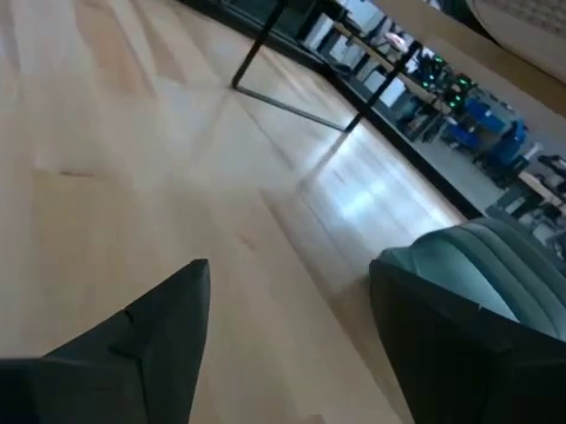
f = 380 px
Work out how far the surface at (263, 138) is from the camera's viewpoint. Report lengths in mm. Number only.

316

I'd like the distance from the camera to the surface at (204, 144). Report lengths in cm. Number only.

24.7

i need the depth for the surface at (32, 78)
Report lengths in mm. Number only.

187

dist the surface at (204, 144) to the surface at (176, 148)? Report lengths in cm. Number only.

2.9

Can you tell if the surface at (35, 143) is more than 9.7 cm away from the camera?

Yes

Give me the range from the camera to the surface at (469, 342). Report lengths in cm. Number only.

6.8

